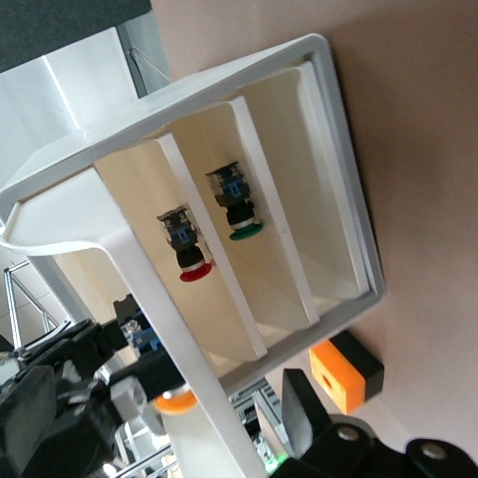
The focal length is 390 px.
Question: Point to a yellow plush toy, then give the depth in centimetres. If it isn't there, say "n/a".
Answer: n/a

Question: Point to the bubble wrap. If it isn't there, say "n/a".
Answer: n/a

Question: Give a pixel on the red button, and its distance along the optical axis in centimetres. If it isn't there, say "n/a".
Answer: x=188, y=251, 41.7 cm

